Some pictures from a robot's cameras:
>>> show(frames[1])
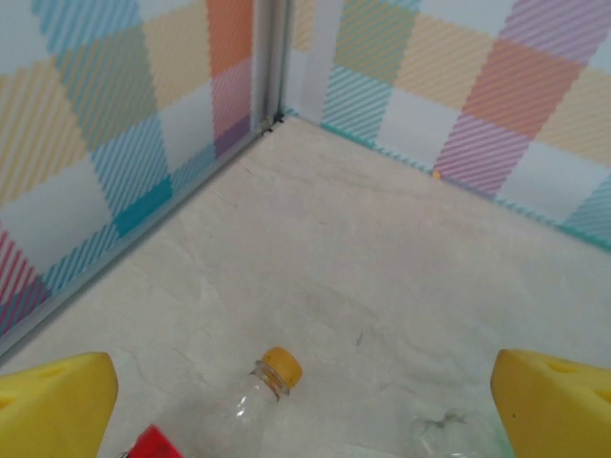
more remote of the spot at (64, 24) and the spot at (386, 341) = spot at (386, 341)
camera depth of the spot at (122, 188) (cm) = 38.8
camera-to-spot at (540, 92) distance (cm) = 39.5
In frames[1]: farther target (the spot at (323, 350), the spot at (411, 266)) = spot at (411, 266)
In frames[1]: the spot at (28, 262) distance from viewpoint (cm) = 32.3
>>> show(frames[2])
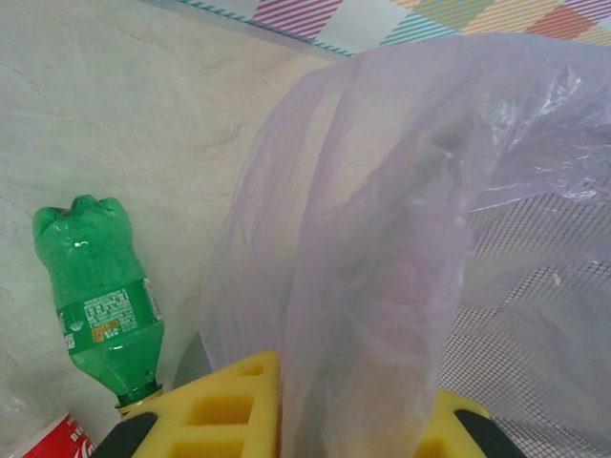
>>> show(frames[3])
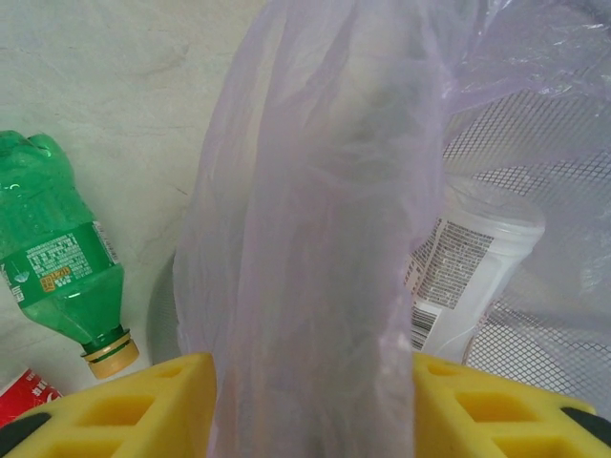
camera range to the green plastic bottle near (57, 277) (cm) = 21.8
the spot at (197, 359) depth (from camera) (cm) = 8.4
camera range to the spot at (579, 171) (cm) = 19.6
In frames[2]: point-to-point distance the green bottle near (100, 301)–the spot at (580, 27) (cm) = 67.1
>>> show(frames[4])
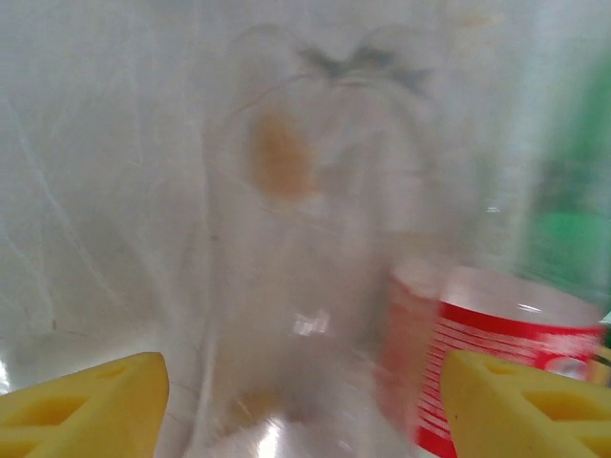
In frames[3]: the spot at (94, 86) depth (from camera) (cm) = 29.8
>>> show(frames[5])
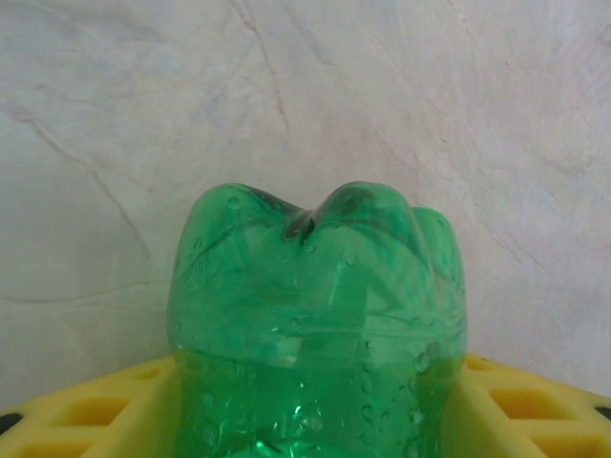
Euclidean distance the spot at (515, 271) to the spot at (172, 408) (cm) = 16.5
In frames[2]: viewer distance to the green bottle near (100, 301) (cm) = 23.9
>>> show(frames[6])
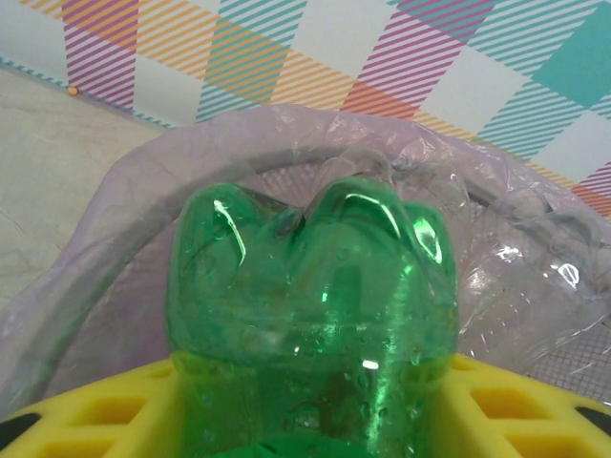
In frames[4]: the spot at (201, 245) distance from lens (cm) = 10.3
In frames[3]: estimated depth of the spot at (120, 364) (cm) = 24.4
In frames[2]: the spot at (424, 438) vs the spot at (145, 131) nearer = spot at (424, 438)
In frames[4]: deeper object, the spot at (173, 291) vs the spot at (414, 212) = spot at (414, 212)
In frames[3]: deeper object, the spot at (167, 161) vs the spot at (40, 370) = spot at (167, 161)
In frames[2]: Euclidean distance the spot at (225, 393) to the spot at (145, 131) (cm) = 32.1
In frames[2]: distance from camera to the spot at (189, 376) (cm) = 30.6
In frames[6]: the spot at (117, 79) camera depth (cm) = 49.6
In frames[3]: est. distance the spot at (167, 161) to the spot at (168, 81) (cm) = 7.4
